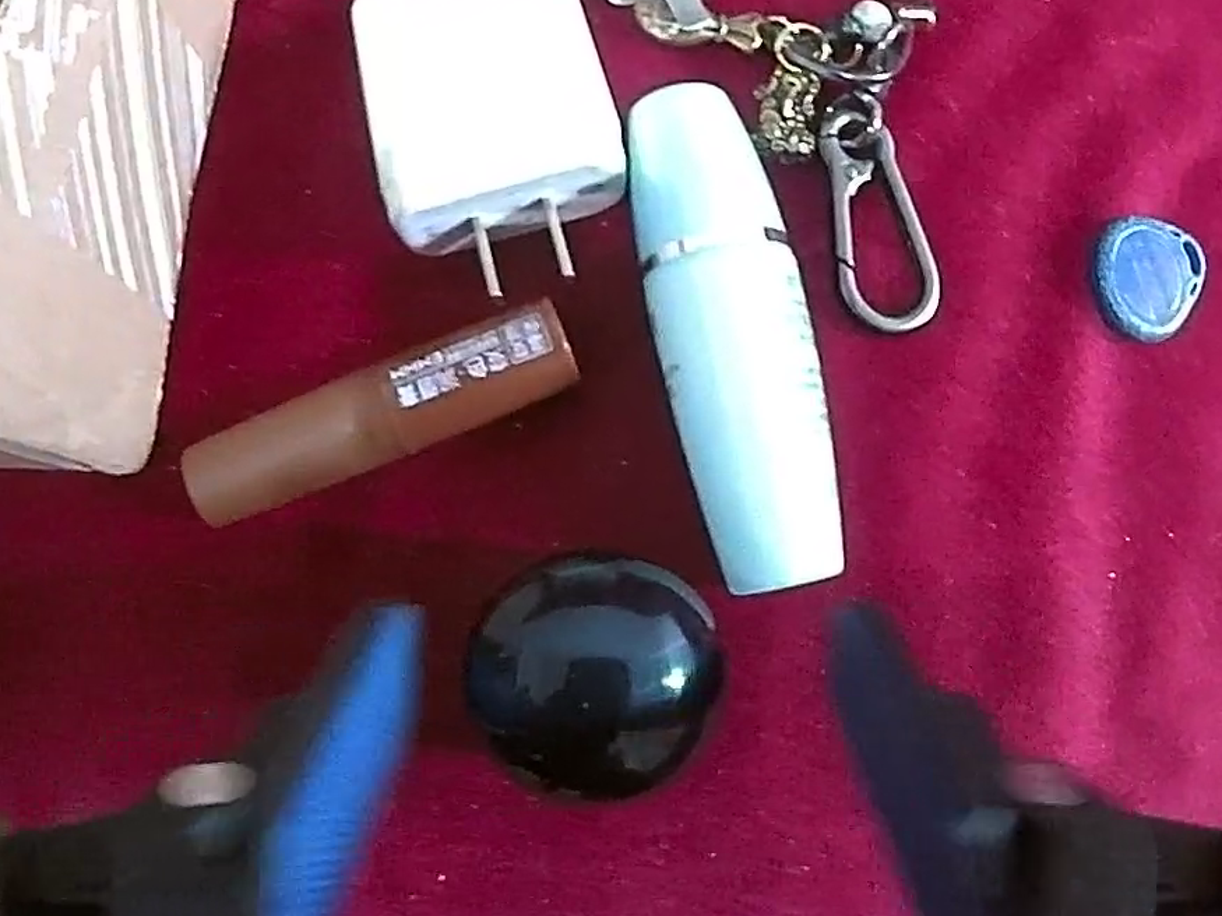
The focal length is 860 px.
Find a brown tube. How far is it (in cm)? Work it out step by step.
Location: (379, 429)
Endpoints: (359, 372), (396, 461)
Span in the image = √((396 - 359)² + (461 - 372)²) = 96 px
Actual span ≈ 1.6 cm
Depth = focal length · actual span / span in the image = 860 · 1.6 / 96 = 14.3 cm
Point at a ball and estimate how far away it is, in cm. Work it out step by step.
Location: (592, 672)
Endpoints: (478, 625), (706, 721)
Span in the image = √((706 - 478)² + (721 - 625)²) = 247 px
Actual span ≈ 3.4 cm
Depth = focal length · actual span / span in the image = 860 · 3.4 / 247 = 11.8 cm
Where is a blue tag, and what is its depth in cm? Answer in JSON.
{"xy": [1144, 277], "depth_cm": 15.6}
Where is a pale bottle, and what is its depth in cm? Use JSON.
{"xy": [740, 346], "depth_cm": 13.4}
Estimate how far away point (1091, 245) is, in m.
0.16
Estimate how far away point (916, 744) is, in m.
0.09
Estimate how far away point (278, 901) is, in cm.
6.2
